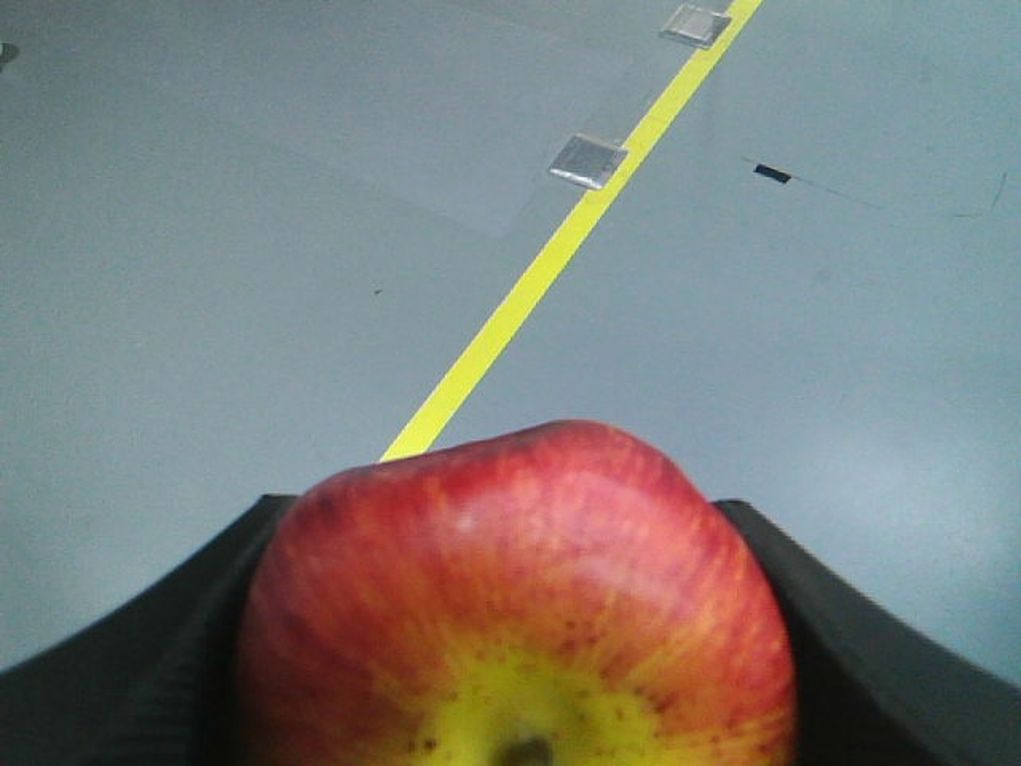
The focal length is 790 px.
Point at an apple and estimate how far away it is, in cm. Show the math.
Location: (530, 597)
Endpoints: (249, 593), (771, 593)
Span in the image = 771 - 249 = 522 px
Physical span ≈ 6.2 cm
Distance from the camera = focal length · physical span / span in the image = 790 · 6.2 / 522 = 9.4 cm
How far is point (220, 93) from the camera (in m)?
1.786
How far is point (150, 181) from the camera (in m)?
1.657
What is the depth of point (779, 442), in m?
1.180
